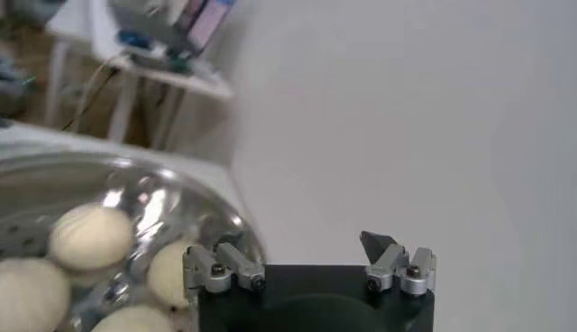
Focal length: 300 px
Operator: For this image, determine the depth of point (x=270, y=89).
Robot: 81.2 cm
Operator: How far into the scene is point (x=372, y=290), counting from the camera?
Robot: 14.6 cm
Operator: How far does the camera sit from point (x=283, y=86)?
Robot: 75.9 cm
